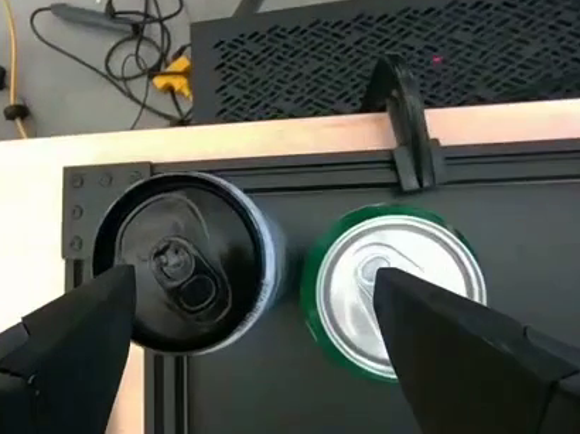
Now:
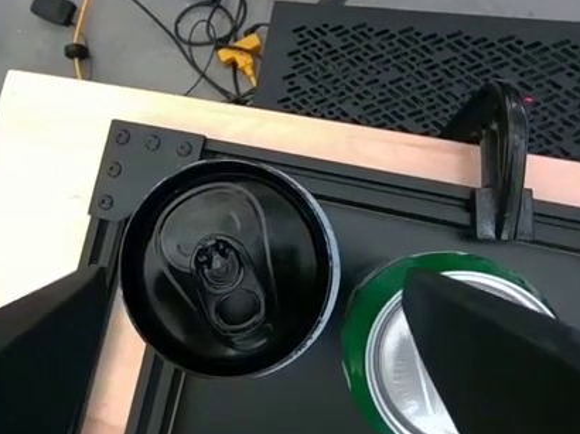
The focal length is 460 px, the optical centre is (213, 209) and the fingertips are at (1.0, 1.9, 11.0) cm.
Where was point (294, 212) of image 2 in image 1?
[225, 204]
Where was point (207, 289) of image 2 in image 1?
[167, 283]
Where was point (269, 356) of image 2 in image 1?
[231, 323]
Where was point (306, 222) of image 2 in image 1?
[235, 210]
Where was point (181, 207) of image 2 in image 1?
[133, 222]
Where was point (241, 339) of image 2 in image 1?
[205, 316]
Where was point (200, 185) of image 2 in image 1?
[143, 201]
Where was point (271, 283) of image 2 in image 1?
[218, 265]
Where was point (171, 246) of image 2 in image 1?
[132, 256]
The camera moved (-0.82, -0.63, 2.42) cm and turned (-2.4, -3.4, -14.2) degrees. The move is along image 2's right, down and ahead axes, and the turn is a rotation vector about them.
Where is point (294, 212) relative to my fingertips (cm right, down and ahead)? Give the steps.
In image 1: (225, 204)
Lens distortion: small
Without the rotation = (225, 204) rotated by (2.4, 3.4, 14.2) degrees = (255, 191)
Parallax in x = 255 - 294 = -39 px
Pixels from centre = 255 - 213 = 42 px
Depth = (focal length * move right - pixels from centre * move ahead) / parallax = (460 * (-0.82) - 42 * 2.42) / (-39) = (-377.2 - 101.64) / (-39) = -478.84 / (-39) = 12.3 cm
Right of the camera = (x - centre x) * depth / focal length = (294 - 213) * 12.3 / 460 = 2.2 cm
Down from the camera = (y - centre y) * depth / focal length = (212 - 209) * 12.3 / 460 = 0.1 cm
From the fingertips = (right, down, depth) - fingertips = (2.2, 0.1, 12.3) - (1.0, 1.9, 11.0) = (1.2, -1.8, 1.3) cm
Would the fingertips close on that exact spot? no
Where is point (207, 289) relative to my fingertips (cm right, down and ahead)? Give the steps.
In image 1: (167, 283)
Lens distortion: small
Without the rotation = (167, 283) rotated by (2.4, 3.4, 14.2) degrees = (180, 253)
Parallax in y = 253 - 289 = -36 px
Pixels from centre = 253 - 209 = 44 px
Depth = (focal length * move down - pixels from centre * move ahead) / parallax = (460 * (-0.63) - 44 * 2.42) / (-36) = (-289.8 - 106.48) / (-36) = -396.28 / (-36) = 11.0 cm
Right of the camera = (x - centre x) * depth / focal length = (207 - 213) * 11.0 / 460 = -0.1 cm
Down from the camera = (y - centre y) * depth / focal length = (289 - 209) * 11.0 / 460 = 1.9 cm
From the fingertips = (right, down, depth) - fingertips = (-0.1, 1.9, 11.0) - (1.0, 1.9, 11.0) = (-1.1, 0.0, 0.0) cm
Would the fingertips close on that exact spot? yes
